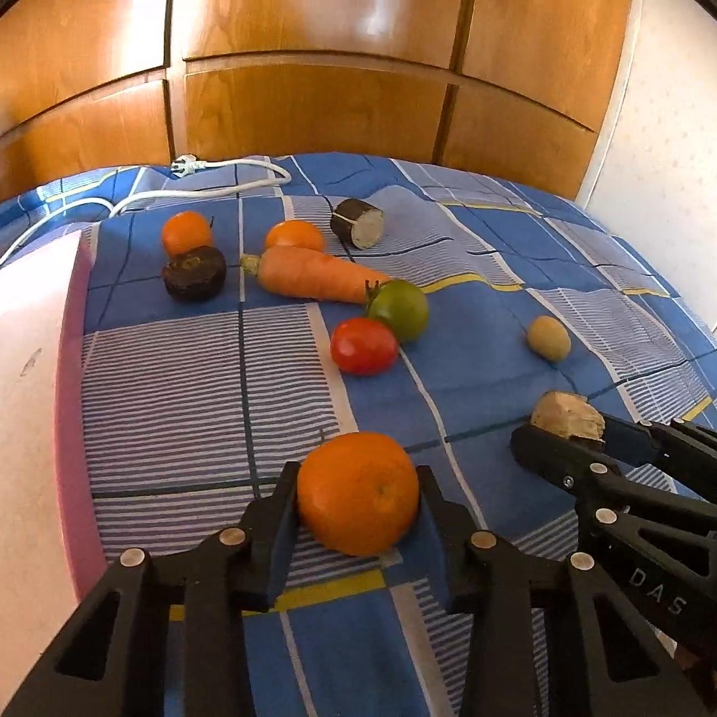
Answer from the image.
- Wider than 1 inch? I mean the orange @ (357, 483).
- yes
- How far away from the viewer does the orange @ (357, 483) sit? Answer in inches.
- It's about 3.7 inches away.
